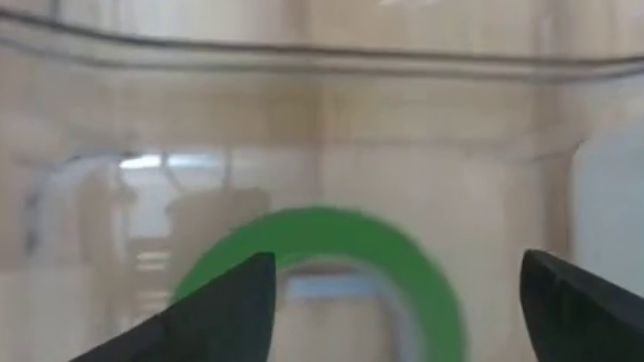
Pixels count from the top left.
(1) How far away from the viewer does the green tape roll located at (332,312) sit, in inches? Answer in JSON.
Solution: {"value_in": 8.5}
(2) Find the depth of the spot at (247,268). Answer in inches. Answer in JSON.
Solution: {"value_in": 3.7}
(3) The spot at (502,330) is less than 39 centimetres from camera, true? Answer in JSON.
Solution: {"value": true}
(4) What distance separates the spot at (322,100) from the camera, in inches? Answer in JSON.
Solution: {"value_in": 8.7}
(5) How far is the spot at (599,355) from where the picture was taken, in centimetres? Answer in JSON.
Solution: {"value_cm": 7.4}
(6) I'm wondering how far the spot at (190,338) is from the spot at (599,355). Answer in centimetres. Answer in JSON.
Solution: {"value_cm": 6.2}
